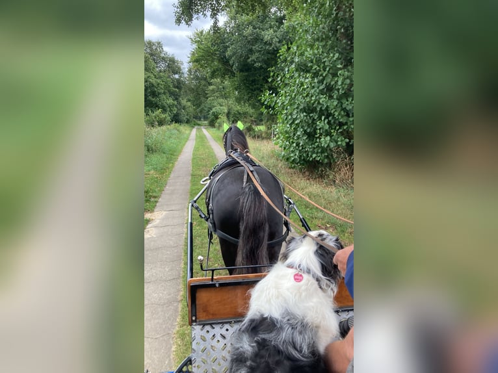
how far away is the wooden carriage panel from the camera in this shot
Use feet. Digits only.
6.7
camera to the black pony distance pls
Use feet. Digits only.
8.5
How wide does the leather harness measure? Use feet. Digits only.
2.0
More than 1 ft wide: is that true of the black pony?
yes
